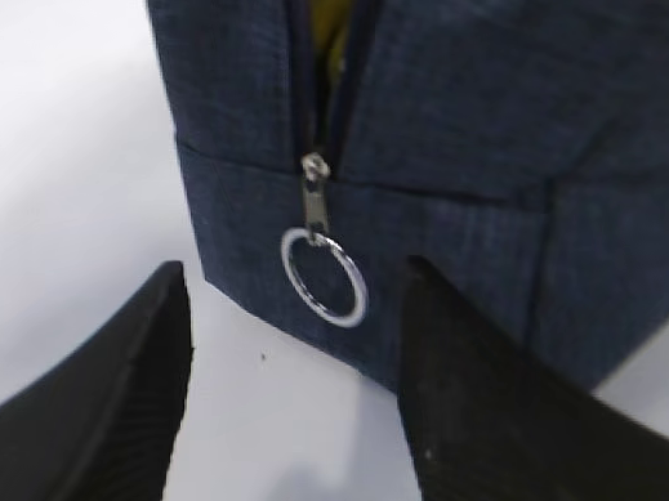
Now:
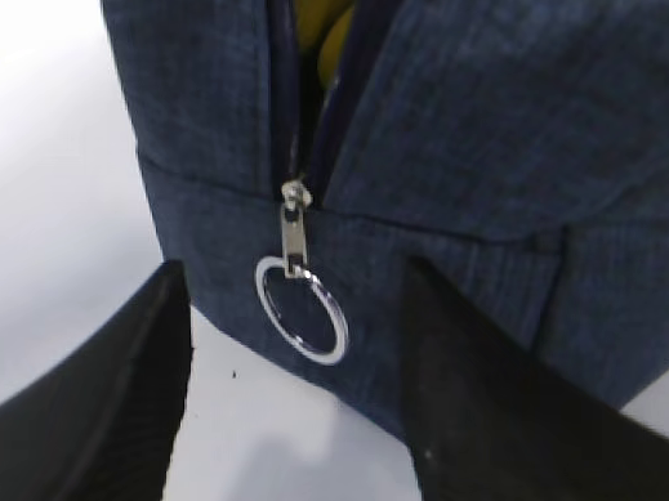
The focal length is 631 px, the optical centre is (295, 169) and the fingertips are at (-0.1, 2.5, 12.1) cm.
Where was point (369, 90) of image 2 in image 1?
[371, 59]
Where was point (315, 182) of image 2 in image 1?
[331, 152]
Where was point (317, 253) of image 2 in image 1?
[336, 223]
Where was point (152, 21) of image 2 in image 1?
[189, 16]
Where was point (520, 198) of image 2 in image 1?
[504, 152]
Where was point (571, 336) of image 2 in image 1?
[563, 290]
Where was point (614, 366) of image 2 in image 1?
[604, 322]
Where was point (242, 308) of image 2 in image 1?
[270, 285]
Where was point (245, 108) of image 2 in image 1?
[269, 89]
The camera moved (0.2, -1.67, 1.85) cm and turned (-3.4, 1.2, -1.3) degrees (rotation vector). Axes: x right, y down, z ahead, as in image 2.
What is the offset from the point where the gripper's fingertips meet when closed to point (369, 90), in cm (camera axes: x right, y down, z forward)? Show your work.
Same point in image 1: (371, 59)
Lens distortion: small
Corrected for the turn = (371, 59) rotated by (3.4, -1.2, 1.3) degrees = (361, 22)
Shift in y = 22 - 90 = -68 px
Pixels from centre = 22 - 169 = -147 px
Depth = (focal length · move down - pixels from centre · move ahead) / shift = (631 · (-1.67) - (-147) · 1.85) / (-68) = (-1053.77 - (-271.95)) / (-68) = -781.82 / (-68) = 11.5 cm
Right of the camera = (x - centre x) · depth / focal length = (369 - 295) · 11.5 / 631 = 1.3 cm
Down from the camera = (y - centre y) · depth / focal length = (90 - 169) · 11.5 / 631 = -1.4 cm
Offset = (right, down, depth) - fingertips = (1.3, -1.4, 11.5) - (-0.1, 2.5, 12.1) = (1.4, -3.9, -0.6) cm
Between the fingers? no
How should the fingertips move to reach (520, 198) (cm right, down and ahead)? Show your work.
Same point in image 1: (504, 152)
Lens distortion: small
Corrected for the turn = (504, 152) rotated by (3.4, -1.2, 1.3) degrees = (491, 119)
Shift in y = 119 - 198 = -79 px
Pixels from centre = 119 - 169 = -50 px
Depth = (focal length · move down - pixels from centre · move ahead) / shift = (631 · (-1.67) - (-50) · 1.85) / (-79) = (-1053.77 - (-92.5)) / (-79) = -961.27 / (-79) = 12.2 cm
Right of the camera = (x - centre x) · depth / focal length = (520 - 295) · 12.2 / 631 = 4.4 cm
Down from the camera = (y - centre y) · depth / focal length = (198 - 169) · 12.2 / 631 = 0.6 cm
Offset = (right, down, depth) - fingertips = (4.4, 0.6, 12.2) - (-0.1, 2.5, 12.1) = (4.5, -1.9, 0.1) cm
Between the fingers? no
